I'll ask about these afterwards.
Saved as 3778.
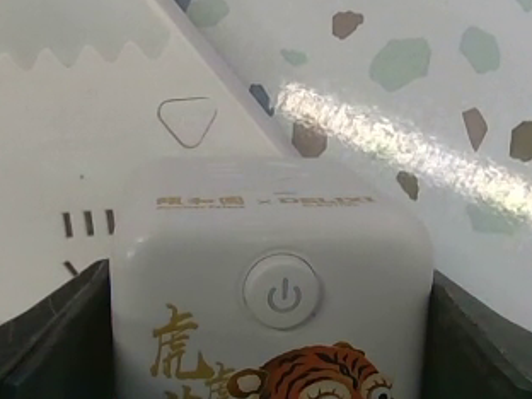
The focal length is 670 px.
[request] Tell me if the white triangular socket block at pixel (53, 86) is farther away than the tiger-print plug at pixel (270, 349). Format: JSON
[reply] {"value": true}
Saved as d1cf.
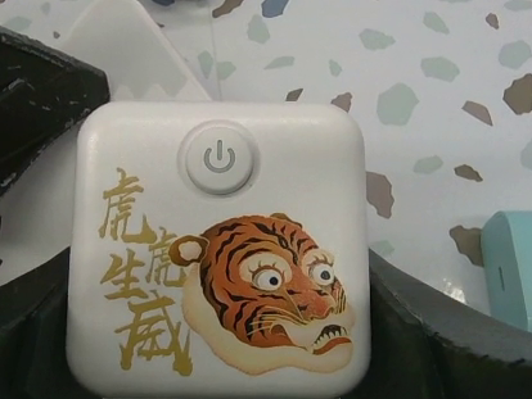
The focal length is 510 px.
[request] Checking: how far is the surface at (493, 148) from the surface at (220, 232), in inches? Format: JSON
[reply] {"value_in": 5.9}
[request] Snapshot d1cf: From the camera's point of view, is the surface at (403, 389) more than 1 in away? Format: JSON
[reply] {"value": true}
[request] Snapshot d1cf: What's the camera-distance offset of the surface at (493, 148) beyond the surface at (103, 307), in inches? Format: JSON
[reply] {"value_in": 4.4}
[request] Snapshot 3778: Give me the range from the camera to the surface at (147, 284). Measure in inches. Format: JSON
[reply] {"value_in": 4.3}
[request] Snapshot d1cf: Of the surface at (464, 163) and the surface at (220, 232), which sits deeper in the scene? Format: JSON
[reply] {"value": "surface at (464, 163)"}
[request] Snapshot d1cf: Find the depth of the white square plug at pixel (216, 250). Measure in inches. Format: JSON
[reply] {"value_in": 3.7}
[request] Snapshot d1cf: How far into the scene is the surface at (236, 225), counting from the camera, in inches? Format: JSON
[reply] {"value_in": 3.8}
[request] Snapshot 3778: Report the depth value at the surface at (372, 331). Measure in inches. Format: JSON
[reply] {"value_in": 4.6}
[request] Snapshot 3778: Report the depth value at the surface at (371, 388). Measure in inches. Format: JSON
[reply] {"value_in": 4.7}
